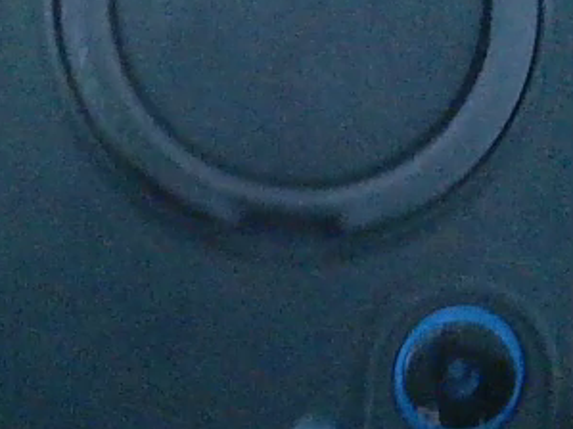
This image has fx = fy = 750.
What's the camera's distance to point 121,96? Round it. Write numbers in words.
eight centimetres
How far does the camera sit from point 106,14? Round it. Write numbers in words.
eight centimetres
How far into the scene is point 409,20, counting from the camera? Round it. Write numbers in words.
nine centimetres
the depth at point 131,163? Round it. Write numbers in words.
eight centimetres
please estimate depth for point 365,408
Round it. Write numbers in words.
nine centimetres
